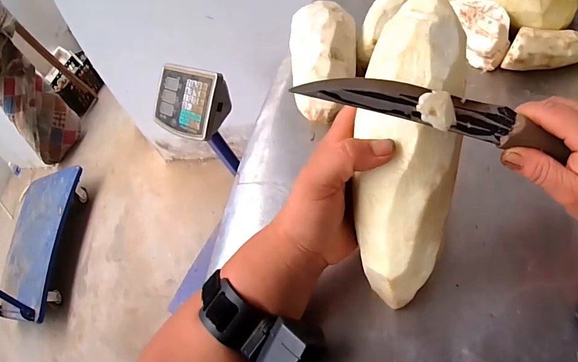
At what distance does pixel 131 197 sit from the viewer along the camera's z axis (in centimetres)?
169.1

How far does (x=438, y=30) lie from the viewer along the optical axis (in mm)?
216

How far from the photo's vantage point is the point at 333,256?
259 mm

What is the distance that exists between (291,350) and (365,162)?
121mm

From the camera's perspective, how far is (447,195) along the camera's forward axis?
0.232 metres

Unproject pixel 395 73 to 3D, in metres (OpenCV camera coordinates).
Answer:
(0.063, -0.067, 0.219)

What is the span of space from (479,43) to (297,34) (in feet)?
0.703

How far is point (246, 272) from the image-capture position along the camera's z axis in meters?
0.250

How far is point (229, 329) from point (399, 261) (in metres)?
0.124

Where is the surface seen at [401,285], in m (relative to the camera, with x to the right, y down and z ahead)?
(0.075, 0.072, 0.243)

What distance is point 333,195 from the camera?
0.743 feet

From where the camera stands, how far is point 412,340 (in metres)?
0.254

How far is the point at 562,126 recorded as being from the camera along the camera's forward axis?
18.0 cm

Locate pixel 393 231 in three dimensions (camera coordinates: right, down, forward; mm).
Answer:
(66, 32, 229)

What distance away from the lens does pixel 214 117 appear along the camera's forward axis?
0.792 metres

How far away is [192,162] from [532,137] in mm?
1600
